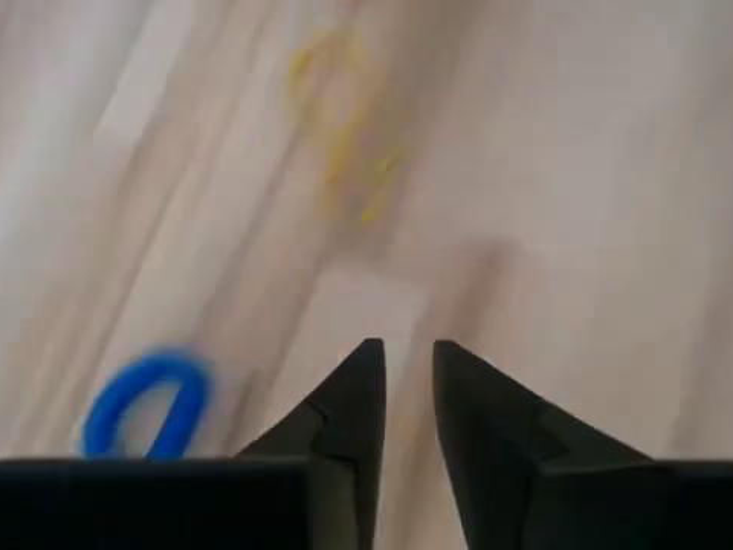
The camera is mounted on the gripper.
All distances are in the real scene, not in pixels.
Question: Determine the distance from the spot at (112, 98) to the spot at (52, 127). Roughly is fine.
Answer: 3 cm

Question: How far does the spot at (52, 127) lie from the point of view of this shot? Roughly is fine.
Answer: 22 cm

Question: What's the z-distance of the spot at (112, 98) from the camera? Roughly is fine.
Answer: 22 cm

Question: I need the actual distance from the spot at (61, 269) to the spot at (458, 148), not the on-screen one. Roughly is fine.
Answer: 17 cm

Question: Can you measure the spot at (304, 268) to the spot at (113, 306)? Roughly is fine.
Answer: 8 cm

Question: Range to the spot at (61, 269)? Roughly is fine.
Answer: 21 cm

